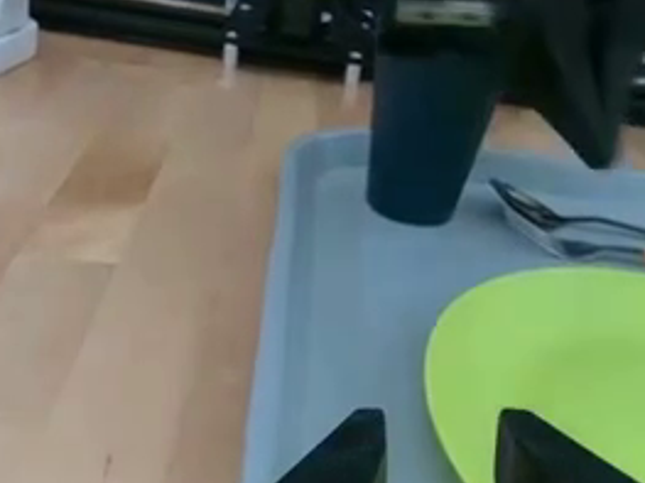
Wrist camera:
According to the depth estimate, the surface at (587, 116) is 34.3 centimetres from the camera.
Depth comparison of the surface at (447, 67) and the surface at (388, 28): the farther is the surface at (447, 67).
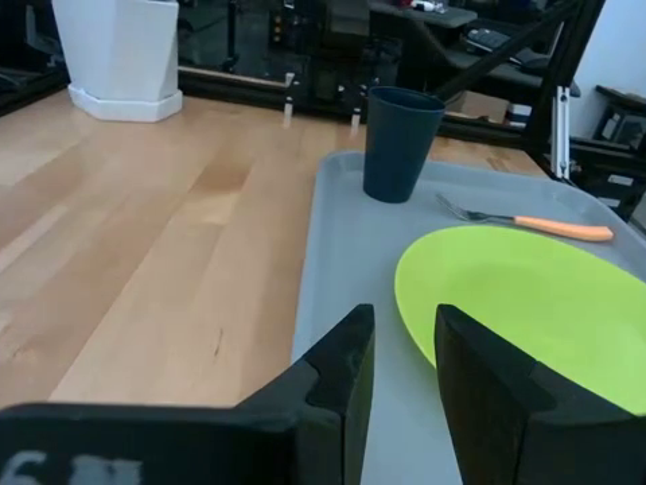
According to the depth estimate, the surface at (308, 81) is 70.1 centimetres from the camera.
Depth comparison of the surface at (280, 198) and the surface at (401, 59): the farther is the surface at (401, 59).
